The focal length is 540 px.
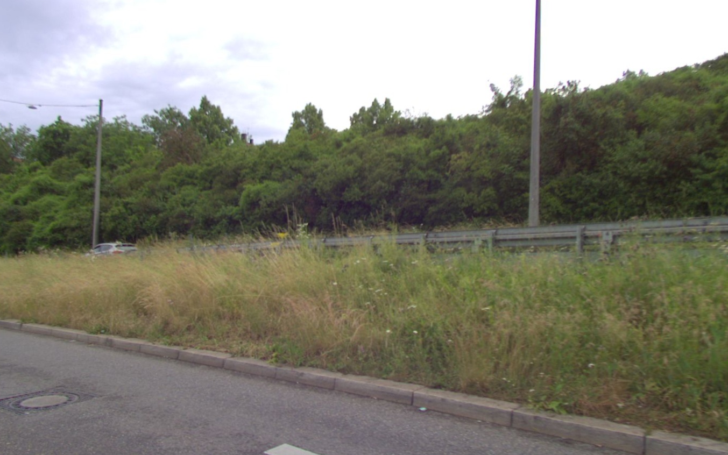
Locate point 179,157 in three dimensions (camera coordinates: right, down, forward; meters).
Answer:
(-15.07, -5.54, 43.21)

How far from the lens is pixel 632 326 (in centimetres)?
485

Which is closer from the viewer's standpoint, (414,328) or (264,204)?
(414,328)

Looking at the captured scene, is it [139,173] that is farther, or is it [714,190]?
[139,173]

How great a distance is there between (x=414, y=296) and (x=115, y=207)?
3444 centimetres

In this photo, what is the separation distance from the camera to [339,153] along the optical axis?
35367mm

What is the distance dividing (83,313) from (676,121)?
2158 centimetres

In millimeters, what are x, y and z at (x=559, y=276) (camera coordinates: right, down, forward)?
(2273, 559, 6440)

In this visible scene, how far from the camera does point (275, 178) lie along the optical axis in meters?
35.0

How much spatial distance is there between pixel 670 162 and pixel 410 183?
35.3 ft

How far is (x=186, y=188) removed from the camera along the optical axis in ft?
125

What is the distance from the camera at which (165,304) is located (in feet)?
29.4

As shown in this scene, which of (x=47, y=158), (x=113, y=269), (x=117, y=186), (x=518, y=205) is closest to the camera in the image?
(x=113, y=269)

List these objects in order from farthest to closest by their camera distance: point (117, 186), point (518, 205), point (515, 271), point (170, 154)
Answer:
point (117, 186) → point (170, 154) → point (518, 205) → point (515, 271)

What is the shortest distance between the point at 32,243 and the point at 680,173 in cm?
4338

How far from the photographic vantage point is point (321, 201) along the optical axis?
97.5ft

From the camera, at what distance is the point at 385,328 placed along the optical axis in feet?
22.7

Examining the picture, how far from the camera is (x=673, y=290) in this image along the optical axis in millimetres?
5412

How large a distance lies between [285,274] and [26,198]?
160 feet

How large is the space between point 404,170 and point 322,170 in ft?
17.6

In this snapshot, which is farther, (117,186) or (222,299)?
(117,186)

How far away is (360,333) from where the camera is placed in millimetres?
6754

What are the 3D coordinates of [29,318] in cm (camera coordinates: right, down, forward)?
(-725, 190, 1103)
